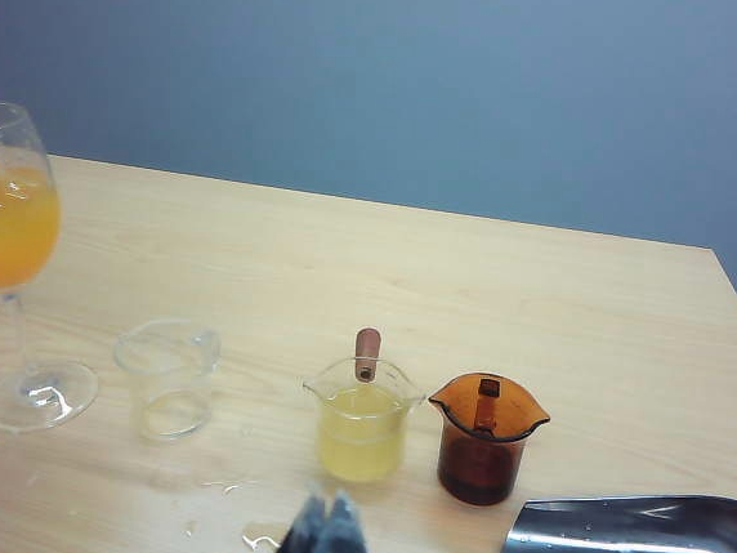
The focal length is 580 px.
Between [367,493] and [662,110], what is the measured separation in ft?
5.492

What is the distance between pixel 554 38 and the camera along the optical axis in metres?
1.641

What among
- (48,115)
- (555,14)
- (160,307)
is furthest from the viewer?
(48,115)

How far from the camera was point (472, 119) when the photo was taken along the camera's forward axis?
1.794 m

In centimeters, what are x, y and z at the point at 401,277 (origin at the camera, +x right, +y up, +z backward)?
(3.4, -0.1, -60.1)

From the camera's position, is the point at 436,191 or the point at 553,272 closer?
the point at 553,272

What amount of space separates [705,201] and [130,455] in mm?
1864

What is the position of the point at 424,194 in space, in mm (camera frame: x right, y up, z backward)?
(187, 274, -1944)

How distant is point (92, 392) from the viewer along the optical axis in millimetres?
435

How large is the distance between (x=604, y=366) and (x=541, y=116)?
141.5 centimetres

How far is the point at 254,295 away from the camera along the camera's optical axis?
0.559 meters

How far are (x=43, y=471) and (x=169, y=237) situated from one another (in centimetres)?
32.4

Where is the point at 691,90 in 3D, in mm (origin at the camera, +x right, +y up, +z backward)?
(906, 521, -1635)

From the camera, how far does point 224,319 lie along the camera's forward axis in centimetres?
52.3

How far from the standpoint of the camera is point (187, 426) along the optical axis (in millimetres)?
411

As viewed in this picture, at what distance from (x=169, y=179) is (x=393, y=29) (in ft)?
3.645

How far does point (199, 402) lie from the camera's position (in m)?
0.432

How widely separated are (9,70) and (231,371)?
1.976m

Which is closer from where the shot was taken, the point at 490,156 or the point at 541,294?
the point at 541,294

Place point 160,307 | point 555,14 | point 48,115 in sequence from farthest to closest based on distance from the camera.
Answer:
1. point 48,115
2. point 555,14
3. point 160,307

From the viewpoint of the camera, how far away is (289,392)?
445 millimetres

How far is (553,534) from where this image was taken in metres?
0.327
